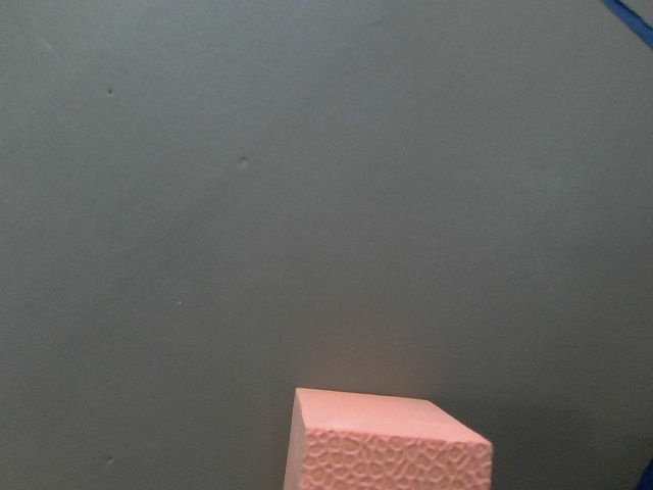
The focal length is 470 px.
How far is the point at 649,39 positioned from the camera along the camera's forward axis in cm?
24.4

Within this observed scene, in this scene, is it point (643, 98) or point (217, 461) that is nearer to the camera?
point (217, 461)

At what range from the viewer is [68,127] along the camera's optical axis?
7.94 inches

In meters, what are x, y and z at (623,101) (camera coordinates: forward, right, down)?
(0.238, 0.149, -0.074)

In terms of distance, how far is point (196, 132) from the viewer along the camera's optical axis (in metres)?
0.21

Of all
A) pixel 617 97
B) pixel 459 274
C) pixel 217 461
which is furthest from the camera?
pixel 617 97

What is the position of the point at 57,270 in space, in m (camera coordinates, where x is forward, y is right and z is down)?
(0.195, -0.111, 0.009)

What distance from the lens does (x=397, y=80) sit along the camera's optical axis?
223 millimetres

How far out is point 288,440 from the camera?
199 mm

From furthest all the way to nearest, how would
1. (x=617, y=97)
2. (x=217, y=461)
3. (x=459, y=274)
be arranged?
(x=617, y=97) → (x=459, y=274) → (x=217, y=461)

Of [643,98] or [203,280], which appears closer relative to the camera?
[203,280]

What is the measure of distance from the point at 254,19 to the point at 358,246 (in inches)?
4.50

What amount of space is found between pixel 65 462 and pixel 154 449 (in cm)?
3.4

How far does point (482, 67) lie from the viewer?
0.23 meters

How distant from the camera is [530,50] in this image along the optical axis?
23.4 cm

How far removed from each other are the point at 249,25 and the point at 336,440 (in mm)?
180

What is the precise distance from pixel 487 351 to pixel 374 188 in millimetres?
89

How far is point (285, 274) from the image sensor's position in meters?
0.21

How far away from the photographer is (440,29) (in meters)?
0.23

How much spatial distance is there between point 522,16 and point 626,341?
0.17 meters

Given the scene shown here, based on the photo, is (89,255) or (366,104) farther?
(366,104)

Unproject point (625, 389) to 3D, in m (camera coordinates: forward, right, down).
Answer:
(0.221, 0.140, 0.066)

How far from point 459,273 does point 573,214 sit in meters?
0.07
